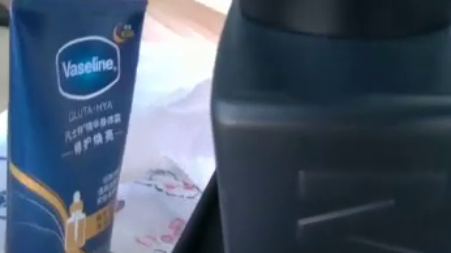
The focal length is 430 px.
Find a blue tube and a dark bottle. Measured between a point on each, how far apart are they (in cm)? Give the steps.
Blue tube: pixel (73, 142), depth ≈ 21.6 cm
Dark bottle: pixel (366, 170), depth ≈ 5.1 cm
Gap in the image plane ≈ 11.9 cm
Depth gap = 21.6 − 5.1 = 16.5 cm
Straight-line distance = √(gap in the image plane² + depth gap²) = √(11.9² + 16.5²) = 20.3 cm
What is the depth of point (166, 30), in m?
0.623
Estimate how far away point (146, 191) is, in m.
0.388
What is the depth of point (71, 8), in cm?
18.7
